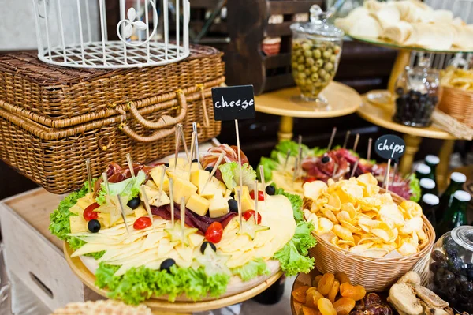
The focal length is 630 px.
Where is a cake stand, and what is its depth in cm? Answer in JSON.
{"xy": [294, 109], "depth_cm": 158.0}
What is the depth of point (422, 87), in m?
1.693
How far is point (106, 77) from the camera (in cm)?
126.1
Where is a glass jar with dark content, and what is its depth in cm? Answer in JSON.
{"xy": [416, 96], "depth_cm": 168.5}
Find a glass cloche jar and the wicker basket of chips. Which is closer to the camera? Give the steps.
Glass cloche jar: at (314, 54), depth: about 156.5 cm
Wicker basket of chips: at (371, 240), depth: about 129.2 cm
Compare the depths: 129.2 < 156.5
Closer to the camera: wicker basket of chips
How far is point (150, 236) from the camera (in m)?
1.165
